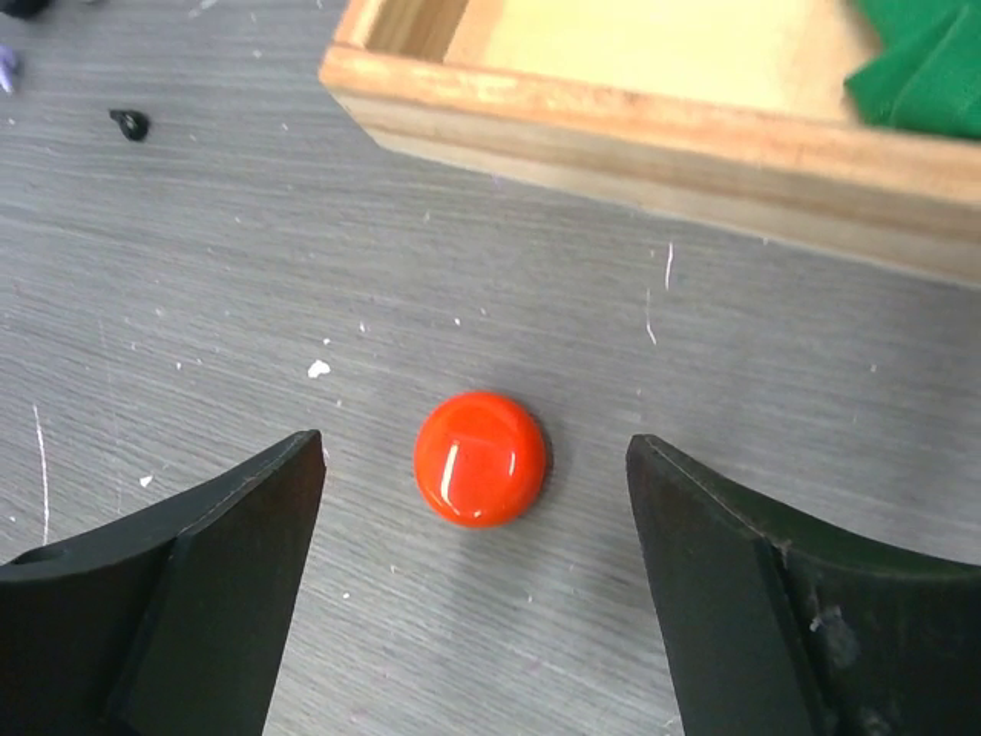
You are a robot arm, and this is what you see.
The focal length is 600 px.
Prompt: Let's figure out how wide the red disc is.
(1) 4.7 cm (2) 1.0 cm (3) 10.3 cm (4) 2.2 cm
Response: 1

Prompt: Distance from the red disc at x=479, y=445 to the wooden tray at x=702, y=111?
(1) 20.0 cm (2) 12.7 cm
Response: 2

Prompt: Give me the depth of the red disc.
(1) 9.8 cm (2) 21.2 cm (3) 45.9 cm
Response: 2

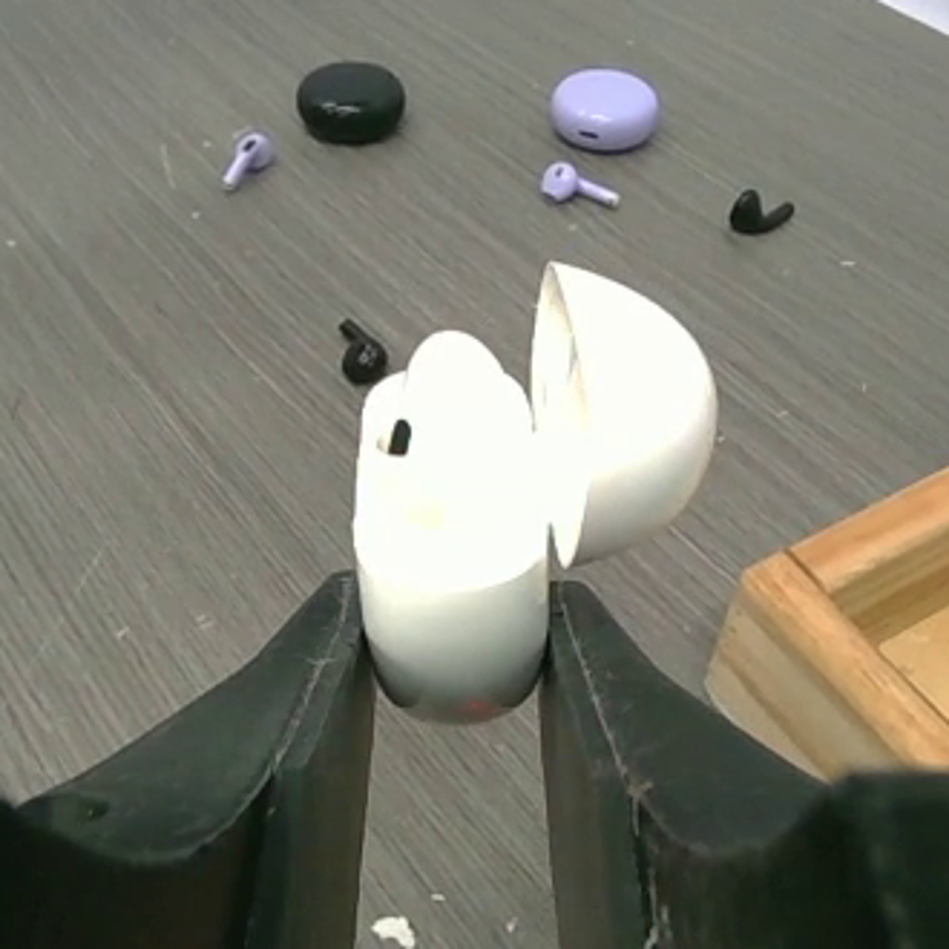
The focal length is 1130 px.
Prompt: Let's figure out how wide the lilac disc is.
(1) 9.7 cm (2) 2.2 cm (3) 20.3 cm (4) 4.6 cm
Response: 4

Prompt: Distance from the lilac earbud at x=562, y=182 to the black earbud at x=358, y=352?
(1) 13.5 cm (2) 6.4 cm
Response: 1

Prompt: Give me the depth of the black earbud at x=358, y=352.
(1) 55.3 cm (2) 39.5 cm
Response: 2

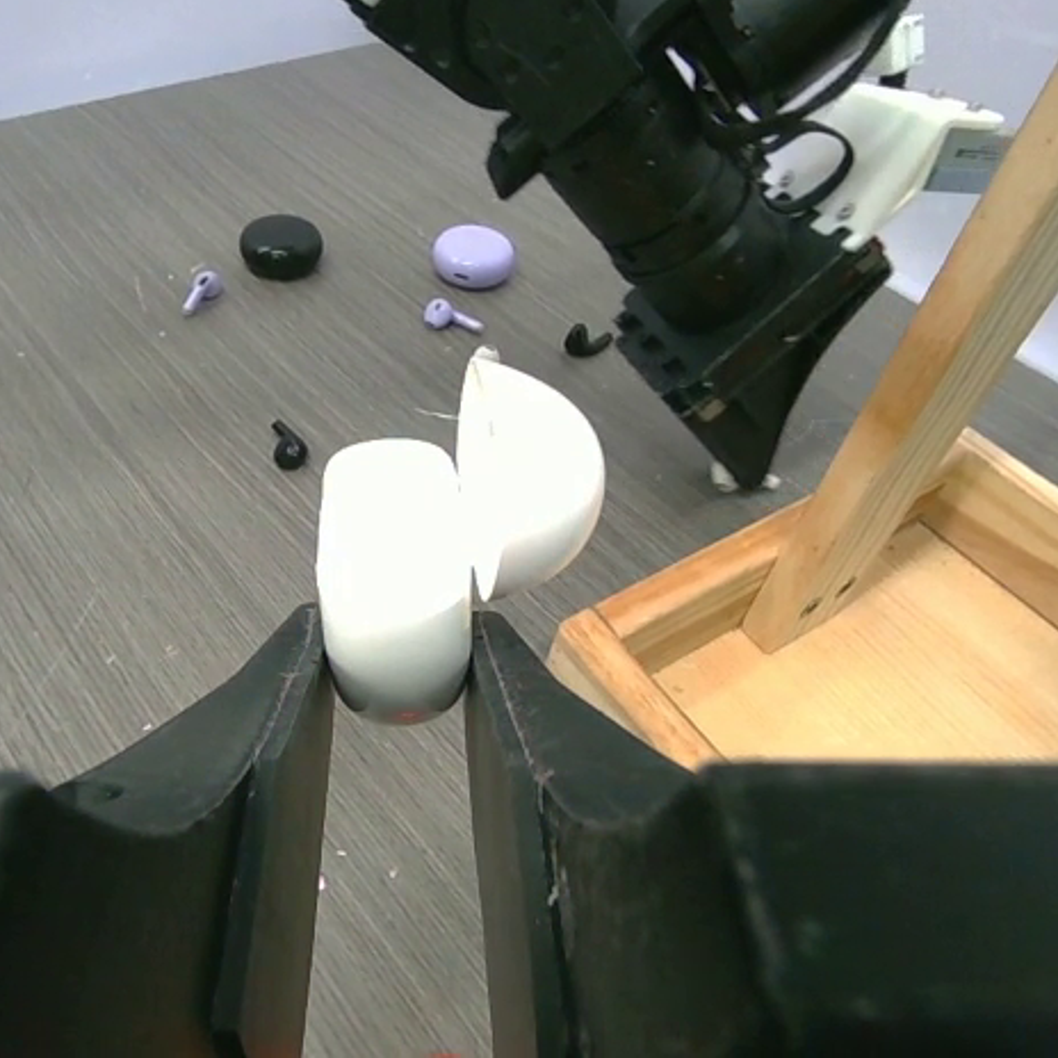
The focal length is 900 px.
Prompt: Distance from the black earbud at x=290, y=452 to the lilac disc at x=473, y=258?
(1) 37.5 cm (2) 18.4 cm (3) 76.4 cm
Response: 2

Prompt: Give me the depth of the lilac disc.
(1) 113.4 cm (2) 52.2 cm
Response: 2

